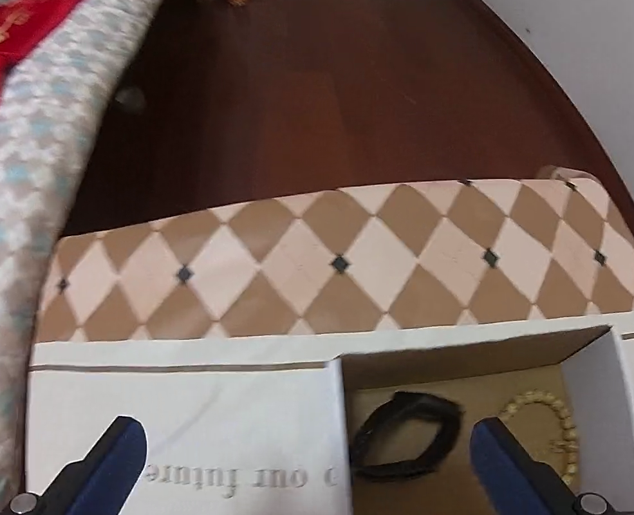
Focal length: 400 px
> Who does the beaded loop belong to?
I can't tell from the photo who owns the beaded loop.
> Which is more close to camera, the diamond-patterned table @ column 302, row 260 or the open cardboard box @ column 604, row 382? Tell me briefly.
the open cardboard box
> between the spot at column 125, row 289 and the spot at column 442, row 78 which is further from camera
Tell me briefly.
The spot at column 442, row 78 is more distant.
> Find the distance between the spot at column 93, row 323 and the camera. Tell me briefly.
The spot at column 93, row 323 sits about 28.1 centimetres away.
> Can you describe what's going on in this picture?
A gripper with dark blue fingertips is held above a surface with a brown and cream diamond pattern and a white area with upside-down printed text. An open box holds a black band and a pale beaded loop. Behind it are a dark reddish-brown floor and some patterned fabric on the left.
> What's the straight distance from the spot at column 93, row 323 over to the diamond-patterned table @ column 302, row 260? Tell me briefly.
17.8 centimetres
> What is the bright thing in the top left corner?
Something red, apparently fabric, with gold markings
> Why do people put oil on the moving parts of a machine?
Oil reduces friction, so the parts move smoothly and wear out more slowly.
